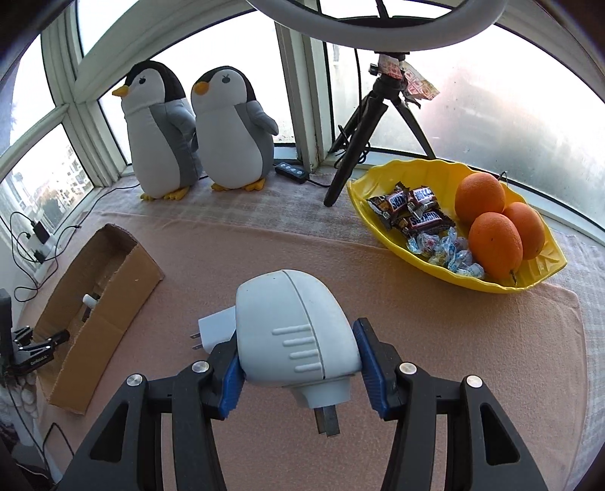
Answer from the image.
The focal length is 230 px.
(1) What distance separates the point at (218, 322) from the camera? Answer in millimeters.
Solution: ~202 millimeters
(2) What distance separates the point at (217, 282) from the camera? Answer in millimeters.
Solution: ~258 millimeters
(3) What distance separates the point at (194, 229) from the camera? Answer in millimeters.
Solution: ~325 millimeters
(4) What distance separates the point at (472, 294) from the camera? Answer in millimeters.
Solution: ~204 millimeters
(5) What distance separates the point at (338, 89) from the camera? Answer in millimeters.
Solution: ~293 millimeters
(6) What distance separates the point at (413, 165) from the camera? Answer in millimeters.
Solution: ~281 millimeters
